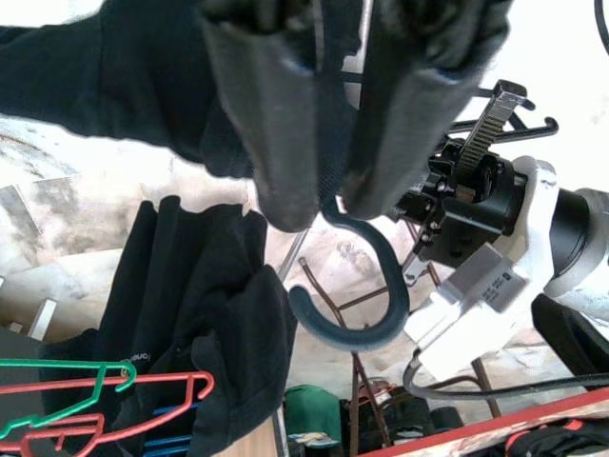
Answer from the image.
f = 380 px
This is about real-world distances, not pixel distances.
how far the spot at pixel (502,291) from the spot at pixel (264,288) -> 706 mm.
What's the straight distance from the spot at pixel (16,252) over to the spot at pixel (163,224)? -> 621 mm.
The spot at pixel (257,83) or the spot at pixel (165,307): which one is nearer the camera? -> The spot at pixel (257,83).
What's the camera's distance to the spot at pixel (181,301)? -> 807 mm.
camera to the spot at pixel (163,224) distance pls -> 896 mm.
